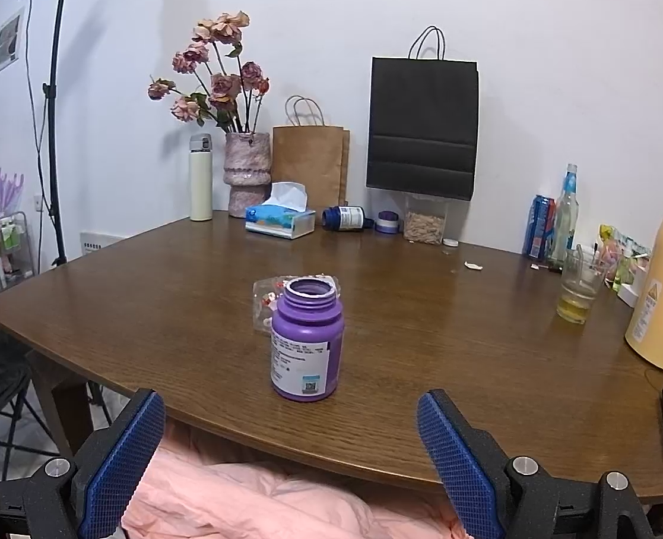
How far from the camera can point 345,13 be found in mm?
841

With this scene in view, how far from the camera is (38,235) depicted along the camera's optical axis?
1.473 m

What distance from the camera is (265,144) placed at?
0.951 meters

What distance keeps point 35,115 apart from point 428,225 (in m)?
1.866

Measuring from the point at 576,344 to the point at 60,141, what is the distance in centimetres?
192.1

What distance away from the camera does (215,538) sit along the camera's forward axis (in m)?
0.241

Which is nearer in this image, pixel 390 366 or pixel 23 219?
pixel 390 366

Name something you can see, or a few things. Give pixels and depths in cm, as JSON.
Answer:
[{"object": "cup", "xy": [576, 297], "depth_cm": 51.1}, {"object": "purple bottle", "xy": [307, 339], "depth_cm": 29.1}]

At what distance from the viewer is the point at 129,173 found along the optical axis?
1.199 meters

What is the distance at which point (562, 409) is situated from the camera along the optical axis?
1.030ft

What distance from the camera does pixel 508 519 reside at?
0.057 meters

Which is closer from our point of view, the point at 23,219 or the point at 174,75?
the point at 174,75

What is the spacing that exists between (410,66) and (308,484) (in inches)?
33.11

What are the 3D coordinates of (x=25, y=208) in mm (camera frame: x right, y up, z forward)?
(-1654, 369, 1453)

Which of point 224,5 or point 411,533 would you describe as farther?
point 224,5

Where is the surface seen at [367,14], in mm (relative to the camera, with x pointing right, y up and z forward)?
(120, 705, 826)

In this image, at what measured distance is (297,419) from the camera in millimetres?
290

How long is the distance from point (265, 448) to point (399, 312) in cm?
29.6
